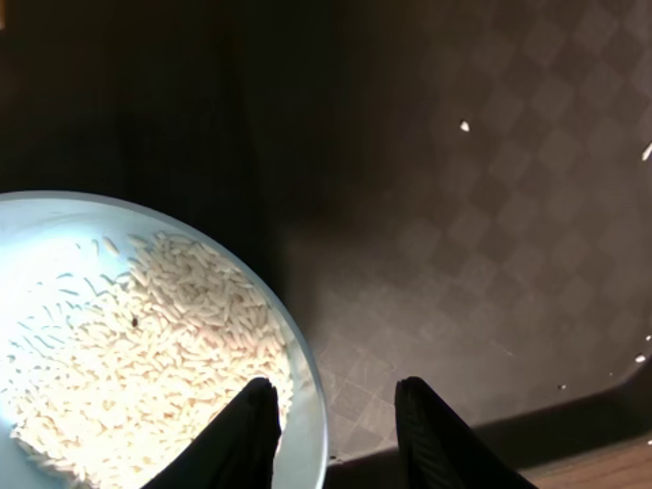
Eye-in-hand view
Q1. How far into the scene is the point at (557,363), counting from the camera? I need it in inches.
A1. 6.4 in

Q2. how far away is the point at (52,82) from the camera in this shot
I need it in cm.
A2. 13.1 cm

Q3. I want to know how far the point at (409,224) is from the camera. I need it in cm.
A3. 14.7 cm

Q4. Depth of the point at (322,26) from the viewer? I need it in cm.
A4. 13.4 cm

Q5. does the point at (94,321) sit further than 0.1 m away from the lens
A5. yes

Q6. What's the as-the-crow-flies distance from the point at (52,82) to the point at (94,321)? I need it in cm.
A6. 7.3 cm

